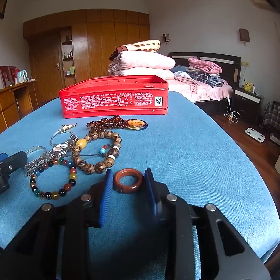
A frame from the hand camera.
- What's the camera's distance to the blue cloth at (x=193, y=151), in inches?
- 6.5 inches
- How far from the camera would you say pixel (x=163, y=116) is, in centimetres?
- 27.1 centimetres
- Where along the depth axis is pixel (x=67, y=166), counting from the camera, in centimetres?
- 14.0 centimetres
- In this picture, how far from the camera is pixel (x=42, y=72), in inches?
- 103.8 inches
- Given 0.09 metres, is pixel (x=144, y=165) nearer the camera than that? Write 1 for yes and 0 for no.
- 0
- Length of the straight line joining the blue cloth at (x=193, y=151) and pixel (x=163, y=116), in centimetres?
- 12.6 centimetres
